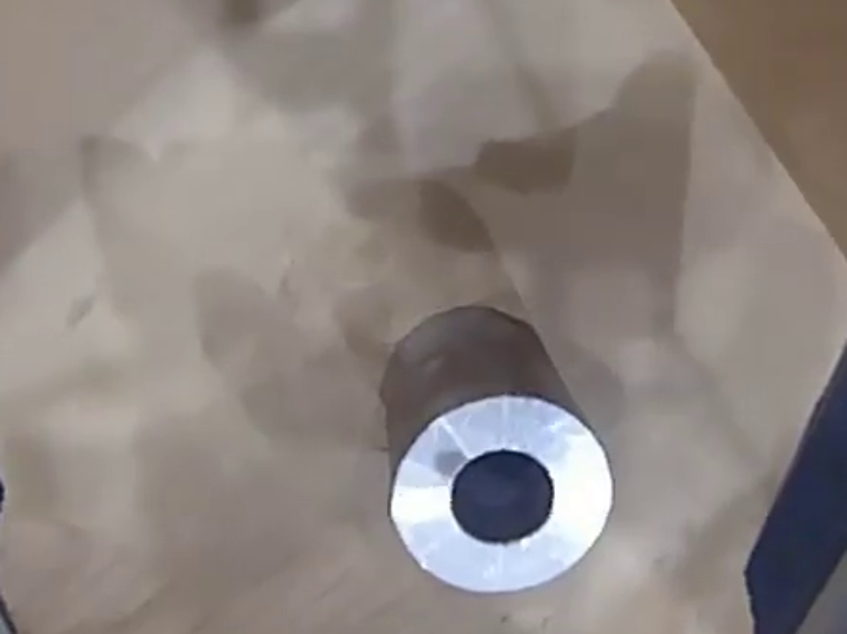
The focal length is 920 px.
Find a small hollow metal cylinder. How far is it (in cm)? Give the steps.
Position in the image: (498, 488)
Opposite edges: (409, 333), (551, 578)
Size in pixels = √((551 - 409)² + (578 - 333)²) = 283 px
Actual size ≈ 5.6 cm
Depth = focal length · actual size / size in pixels = 920 · 5.6 / 283 = 18.2 cm
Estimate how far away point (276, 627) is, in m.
0.219
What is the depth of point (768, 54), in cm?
16.6
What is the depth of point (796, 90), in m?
0.166
